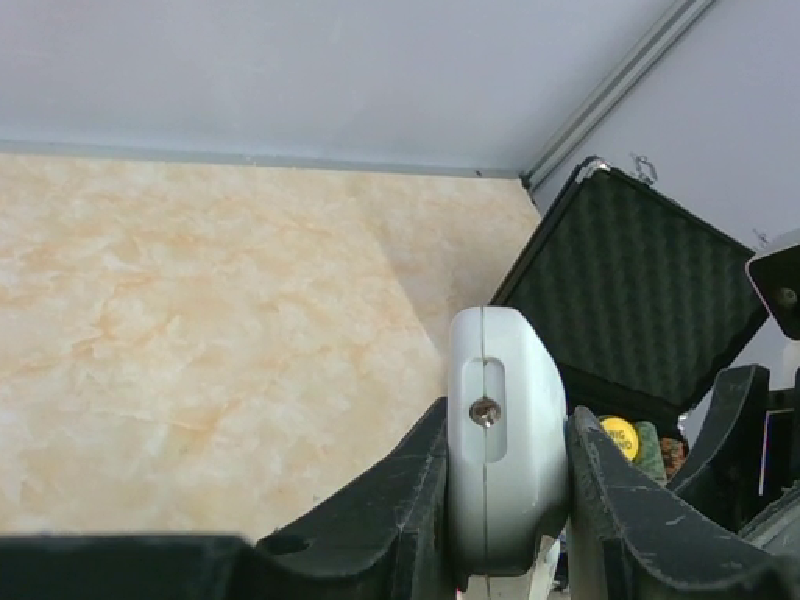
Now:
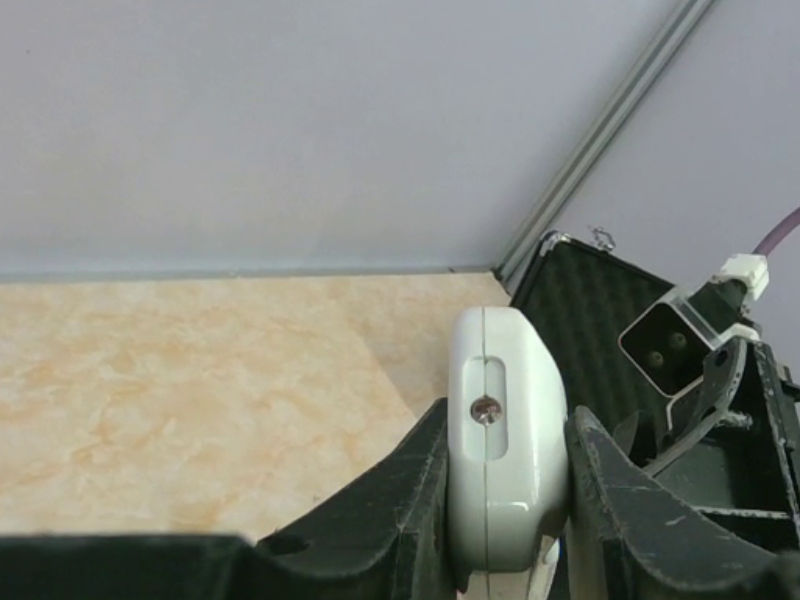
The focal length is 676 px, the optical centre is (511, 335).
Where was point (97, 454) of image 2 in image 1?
[98, 348]
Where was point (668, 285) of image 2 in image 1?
[704, 226]
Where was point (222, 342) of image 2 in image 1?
[232, 235]
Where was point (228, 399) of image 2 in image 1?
[235, 299]
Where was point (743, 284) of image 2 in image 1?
moved
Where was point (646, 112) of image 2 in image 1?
[709, 25]
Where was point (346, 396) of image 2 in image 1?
[358, 304]
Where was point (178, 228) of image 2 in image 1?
[192, 107]
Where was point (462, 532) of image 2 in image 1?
moved
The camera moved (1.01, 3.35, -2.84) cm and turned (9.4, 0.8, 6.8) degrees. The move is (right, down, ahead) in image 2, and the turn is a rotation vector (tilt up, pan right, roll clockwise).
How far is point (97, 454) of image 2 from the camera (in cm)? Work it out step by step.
In image 1: (98, 348)
Lens distortion: small
Corrected for the turn = (98, 348) rotated by (-9.4, -0.8, -6.8) degrees = (87, 512)
Parallax in y = 512 - 454 = 58 px
Pixels from centre = 512 - 335 = 177 px
Depth = (focal length · move down - pixels from centre · move ahead) / parallax = (676 · 3.35 - 177 · (-2.84)) / 58 = (2264.6 - (-502.68)) / 58 = 2767.28 / 58 = 47.7 cm
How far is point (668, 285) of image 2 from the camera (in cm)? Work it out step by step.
In image 1: (704, 226)
Lens distortion: small
Corrected for the turn = (704, 226) rotated by (-9.4, -0.8, -6.8) degrees = (683, 317)
Parallax in y = 317 - 285 = 32 px
Pixels from centre = 317 - 335 = -18 px
Depth = (focal length · move down - pixels from centre · move ahead) / parallax = (676 · 3.35 - (-18) · (-2.84)) / 32 = (2264.6 - 51.12) / 32 = 2213.48 / 32 = 69.2 cm
